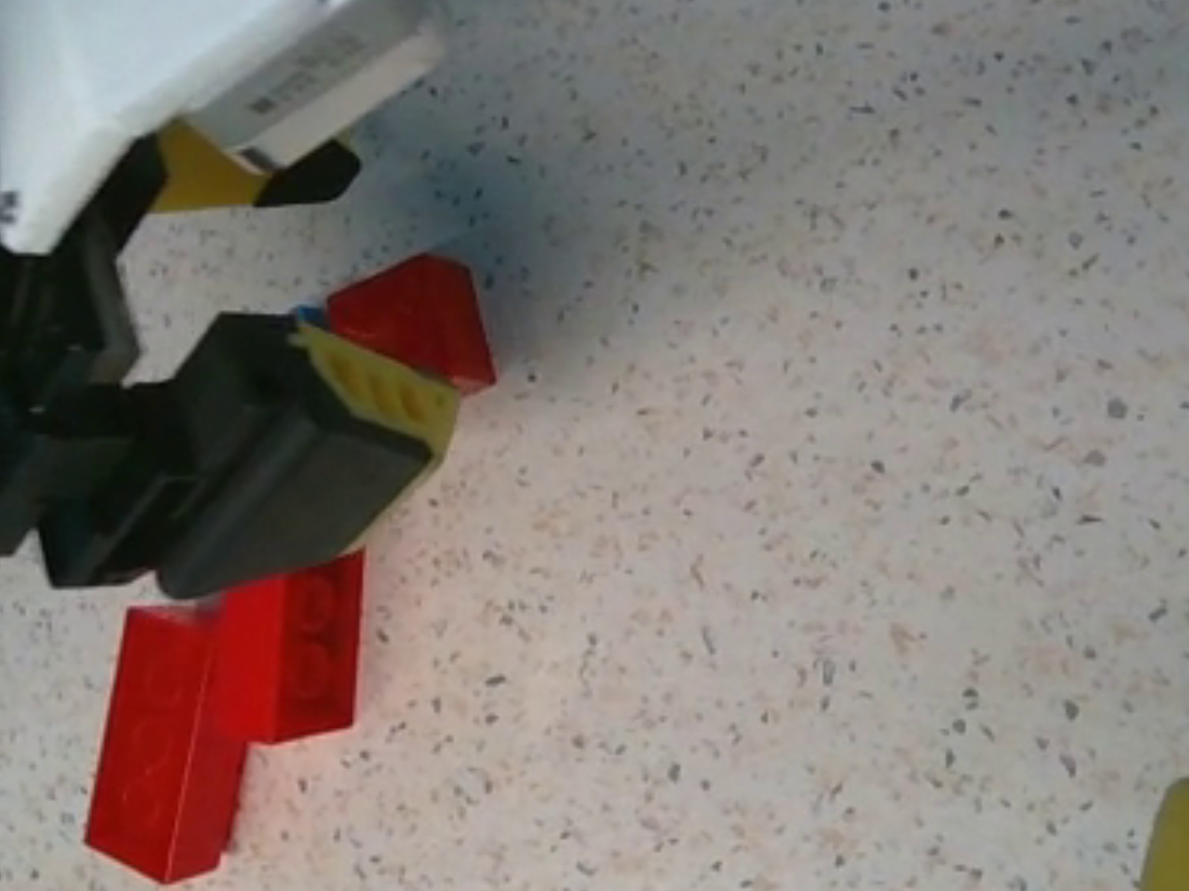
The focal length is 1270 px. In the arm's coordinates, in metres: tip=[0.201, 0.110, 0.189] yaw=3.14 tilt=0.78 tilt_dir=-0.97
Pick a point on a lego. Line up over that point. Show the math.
Lego: at (163, 805)
Spot straight below the gripper: (983, 673)
Gap right in the picture ≈ -0.196 m
Gap up in the picture ≈ -0.035 m
Picture right, in the arm's axes = (cos(yaw), sin(yaw)) = (cos(3.14), sin(3.14)) = (-1.000, 0.002)
Picture up, in the arm's axes = (-sin(yaw), cos(yaw)) = (-0.002, -1.000)
Move = gap right × picture right + gap up × picture up = -0.196 × (-1.000, 0.002) + (-0.035) × (-0.002, -1.000) = (0.196, 0.035) m
Target = tip + move = (0.201, 0.110) + (0.196, 0.035) = (0.397, 0.145) m
Distance to move = √(0.196² + 0.035²) = 0.199 m
Lined up already (within 0.02 m)? 0.199 ≥ 0.02, so no
